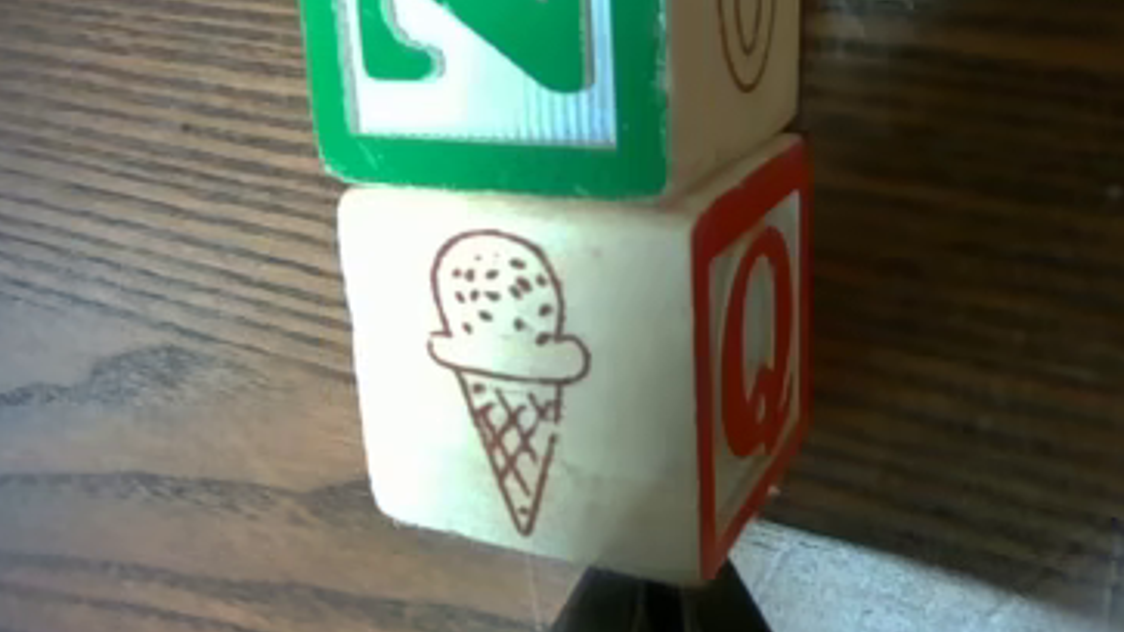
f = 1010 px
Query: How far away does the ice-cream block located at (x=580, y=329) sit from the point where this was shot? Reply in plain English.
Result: Looking through the camera, the ice-cream block located at (x=580, y=329) is about 2.8 inches away.
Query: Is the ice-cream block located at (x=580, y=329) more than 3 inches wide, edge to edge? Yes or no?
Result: no
